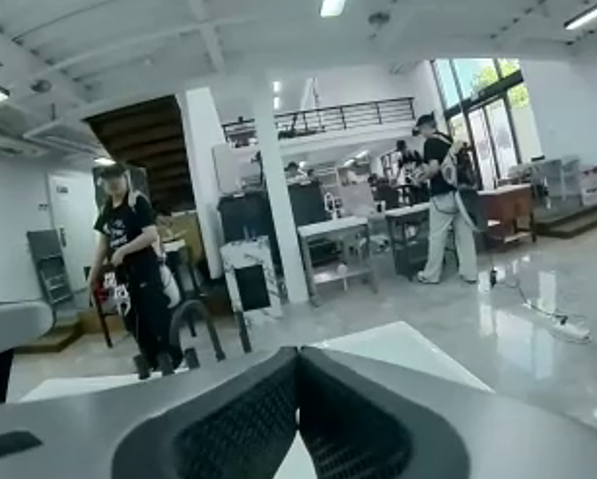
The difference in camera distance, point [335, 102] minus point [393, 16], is 8 ft.
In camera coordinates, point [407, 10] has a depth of 7 ft.
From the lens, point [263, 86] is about 10 ft away.
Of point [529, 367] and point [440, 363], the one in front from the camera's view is point [440, 363].
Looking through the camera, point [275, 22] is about 8 ft away.
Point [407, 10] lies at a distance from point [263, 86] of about 6 ft.
